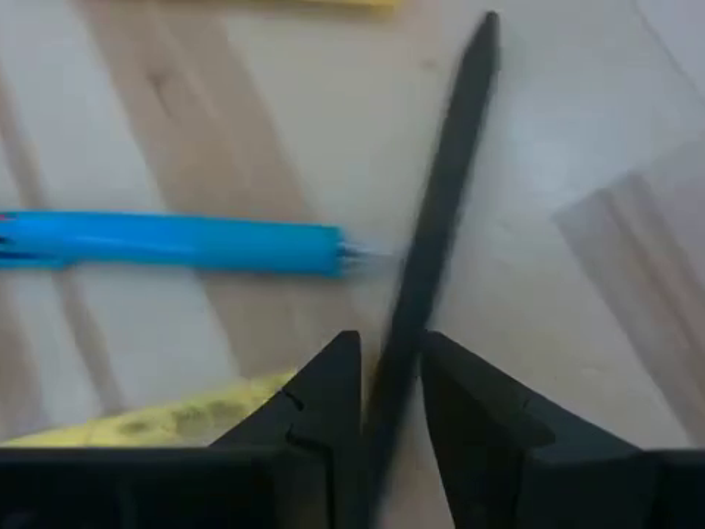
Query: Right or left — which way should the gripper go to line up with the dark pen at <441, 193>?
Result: Right
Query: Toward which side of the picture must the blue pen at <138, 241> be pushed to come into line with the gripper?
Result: Right
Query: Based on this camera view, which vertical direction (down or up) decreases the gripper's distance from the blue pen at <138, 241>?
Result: Up
